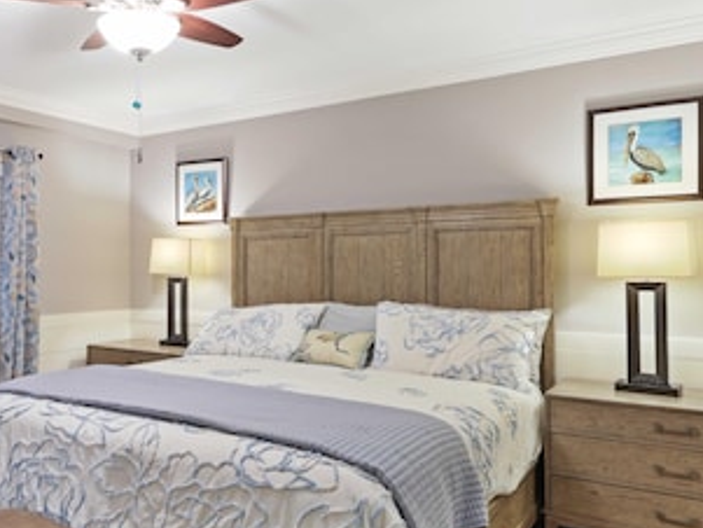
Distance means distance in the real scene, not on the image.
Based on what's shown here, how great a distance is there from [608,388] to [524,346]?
43 cm

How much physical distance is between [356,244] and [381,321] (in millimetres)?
683

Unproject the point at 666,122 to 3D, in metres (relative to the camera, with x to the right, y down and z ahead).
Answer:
(1.44, -0.66, 3.41)

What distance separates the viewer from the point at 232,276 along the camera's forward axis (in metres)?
4.48

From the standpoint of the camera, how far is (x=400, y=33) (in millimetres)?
3368

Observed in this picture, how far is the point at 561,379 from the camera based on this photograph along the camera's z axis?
11.7 feet

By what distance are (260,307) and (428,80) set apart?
1.67m

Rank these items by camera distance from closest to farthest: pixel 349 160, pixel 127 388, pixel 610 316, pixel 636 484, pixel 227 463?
pixel 227 463 → pixel 127 388 → pixel 636 484 → pixel 610 316 → pixel 349 160

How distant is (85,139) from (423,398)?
10.7ft

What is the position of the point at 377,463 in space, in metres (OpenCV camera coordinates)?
(0.06, 0.55, 1.84)

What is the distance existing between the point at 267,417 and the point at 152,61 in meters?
2.35

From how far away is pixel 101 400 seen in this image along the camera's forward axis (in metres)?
2.31

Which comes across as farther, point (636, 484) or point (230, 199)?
point (230, 199)

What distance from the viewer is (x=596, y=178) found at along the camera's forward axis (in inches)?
139

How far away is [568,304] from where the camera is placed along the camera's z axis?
11.8 ft

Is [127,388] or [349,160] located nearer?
[127,388]

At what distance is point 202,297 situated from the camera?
470 centimetres

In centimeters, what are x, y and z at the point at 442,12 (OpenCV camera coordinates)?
(39, -115, 313)

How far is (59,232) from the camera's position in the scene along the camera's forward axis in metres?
4.38

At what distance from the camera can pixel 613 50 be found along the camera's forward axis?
351 cm

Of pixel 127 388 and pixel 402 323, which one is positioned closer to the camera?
pixel 127 388

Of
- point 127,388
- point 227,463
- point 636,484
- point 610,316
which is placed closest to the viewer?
point 227,463

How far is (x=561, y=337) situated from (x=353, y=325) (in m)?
1.06
